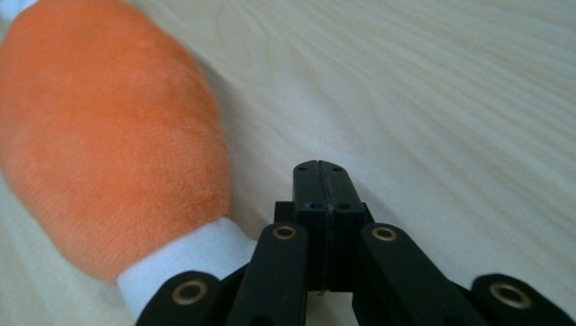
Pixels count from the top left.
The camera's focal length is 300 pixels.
From the viewpoint of this photo, the point at column 504, row 238 is 109 millimetres away.
Of the two, the point at column 71, row 219 and the point at column 370, row 41, the farther is the point at column 370, row 41.
The nearer to the camera, of the point at column 299, row 118 and the point at column 510, row 270, is the point at column 510, row 270.
The z-distance from the camera to the point at column 435, row 258 is 108 millimetres.
The point at column 162, row 189 appears at a camera distance of 99 millimetres.
